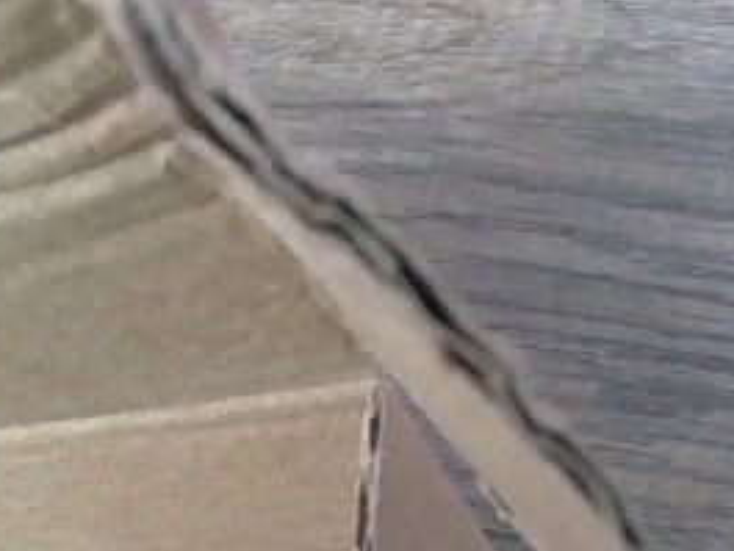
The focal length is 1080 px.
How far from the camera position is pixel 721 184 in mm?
218

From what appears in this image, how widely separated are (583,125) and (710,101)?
27 mm

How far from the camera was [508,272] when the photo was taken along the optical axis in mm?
226

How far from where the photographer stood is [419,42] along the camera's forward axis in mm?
261

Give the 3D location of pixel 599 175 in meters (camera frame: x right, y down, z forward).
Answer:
(0.049, -0.020, 0.229)

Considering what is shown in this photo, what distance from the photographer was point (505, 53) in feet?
0.824

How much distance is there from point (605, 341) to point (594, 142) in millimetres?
46

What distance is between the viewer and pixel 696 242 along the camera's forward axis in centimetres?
21.4

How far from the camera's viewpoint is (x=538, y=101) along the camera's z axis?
24.2 centimetres

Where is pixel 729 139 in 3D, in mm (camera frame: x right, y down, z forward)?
(74, -27, 222)

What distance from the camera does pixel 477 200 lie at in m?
0.236

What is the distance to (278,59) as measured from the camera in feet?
0.901

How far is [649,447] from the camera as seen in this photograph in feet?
0.654

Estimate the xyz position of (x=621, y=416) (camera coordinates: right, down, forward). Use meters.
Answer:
(0.049, 0.027, 0.204)
